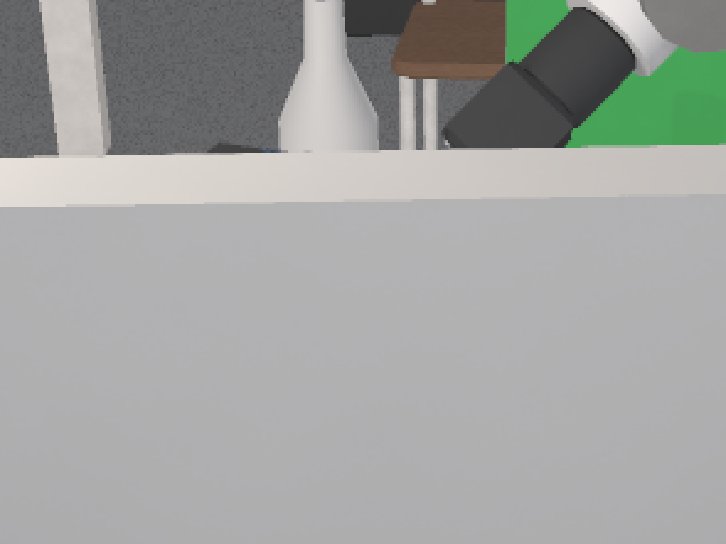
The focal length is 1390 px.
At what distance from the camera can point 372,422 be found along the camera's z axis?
0.224m

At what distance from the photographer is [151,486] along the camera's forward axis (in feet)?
0.755

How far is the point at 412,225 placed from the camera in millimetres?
208

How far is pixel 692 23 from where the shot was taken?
81.7cm

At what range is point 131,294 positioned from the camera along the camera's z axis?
0.214 meters

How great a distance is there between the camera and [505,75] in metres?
0.822

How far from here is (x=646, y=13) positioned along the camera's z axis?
2.658ft
